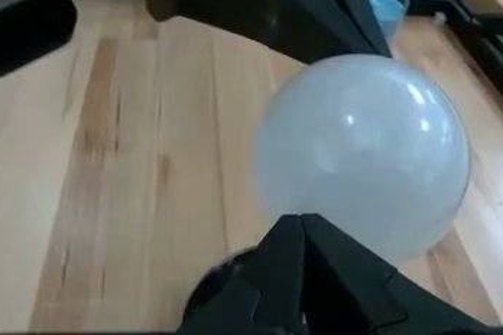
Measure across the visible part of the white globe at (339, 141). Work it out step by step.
Real span ≈ 5.7 cm
Edges: (267, 114), (464, 188)
Apparent span = √((464 - 267)² + (188 - 114)²) = 210 px
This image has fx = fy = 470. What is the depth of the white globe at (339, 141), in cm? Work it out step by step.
Distance = focal length × real span / apparent span = 470 × 5.7 / 210 = 12.8 cm
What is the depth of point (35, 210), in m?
0.254
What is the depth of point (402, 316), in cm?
6.2
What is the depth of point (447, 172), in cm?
12.1
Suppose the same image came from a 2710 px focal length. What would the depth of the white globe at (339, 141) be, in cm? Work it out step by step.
Distance = focal length × real span / apparent span = 2710 × 5.7 / 210 = 73.6 cm
